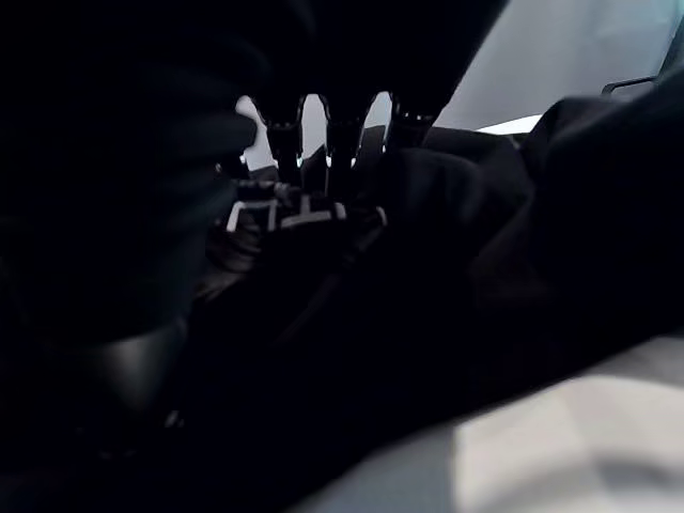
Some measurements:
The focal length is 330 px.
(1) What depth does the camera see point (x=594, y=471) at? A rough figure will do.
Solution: about 9 cm
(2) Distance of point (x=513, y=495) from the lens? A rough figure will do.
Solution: about 7 cm
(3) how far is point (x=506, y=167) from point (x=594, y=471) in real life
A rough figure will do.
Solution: about 10 cm
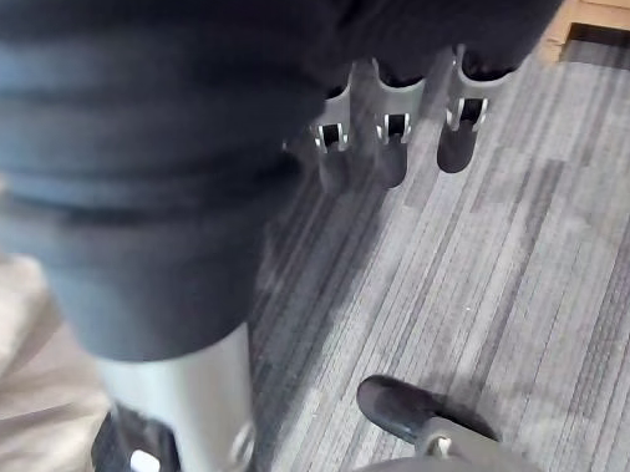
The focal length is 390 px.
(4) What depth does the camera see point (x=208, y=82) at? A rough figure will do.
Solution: about 5 cm
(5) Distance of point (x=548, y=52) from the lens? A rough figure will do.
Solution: about 65 cm
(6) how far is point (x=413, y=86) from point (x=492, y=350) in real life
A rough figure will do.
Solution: about 50 cm
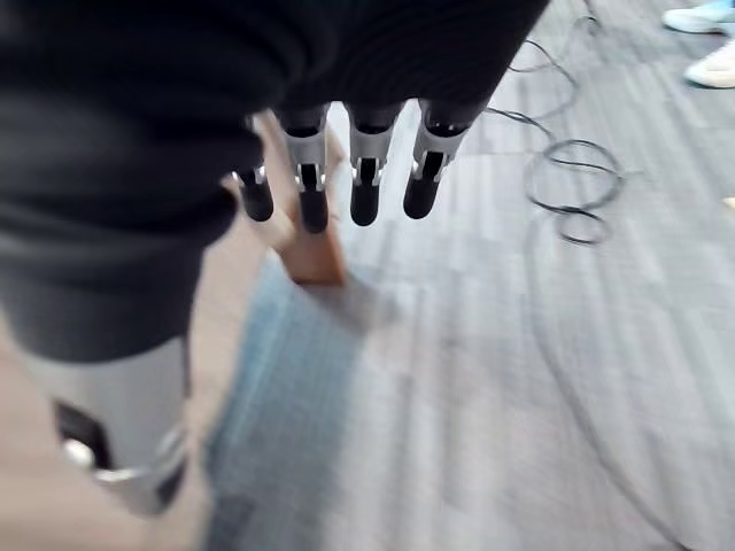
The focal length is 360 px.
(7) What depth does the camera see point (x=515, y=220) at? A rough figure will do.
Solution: about 87 cm
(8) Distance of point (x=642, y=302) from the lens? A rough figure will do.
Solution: about 70 cm
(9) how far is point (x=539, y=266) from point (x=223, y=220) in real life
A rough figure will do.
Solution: about 84 cm
